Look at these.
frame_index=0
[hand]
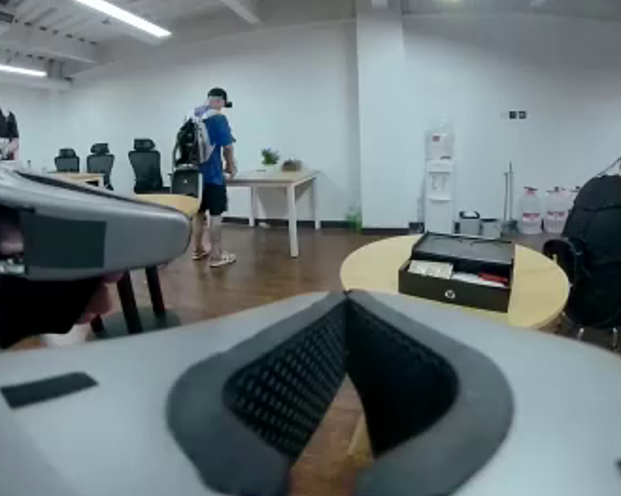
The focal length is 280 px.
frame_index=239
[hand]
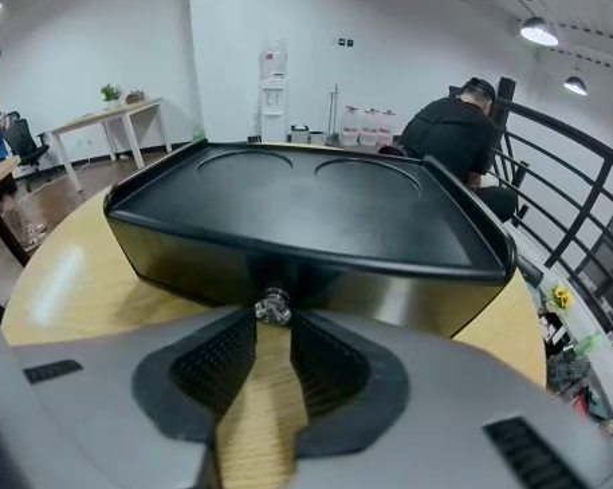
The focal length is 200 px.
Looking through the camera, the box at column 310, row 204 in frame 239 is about 0.12 meters away.
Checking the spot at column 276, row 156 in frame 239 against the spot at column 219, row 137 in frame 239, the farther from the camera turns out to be the spot at column 219, row 137 in frame 239.
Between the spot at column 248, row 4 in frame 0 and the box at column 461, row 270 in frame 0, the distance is 3.62 meters.
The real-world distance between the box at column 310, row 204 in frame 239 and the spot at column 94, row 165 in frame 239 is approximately 3.53 meters.
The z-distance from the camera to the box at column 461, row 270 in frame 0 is 0.62 meters.
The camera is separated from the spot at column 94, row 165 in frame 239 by 1.76 meters.
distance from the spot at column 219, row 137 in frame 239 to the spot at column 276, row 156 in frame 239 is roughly 2.58 meters
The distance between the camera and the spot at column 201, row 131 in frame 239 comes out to 2.15 meters.
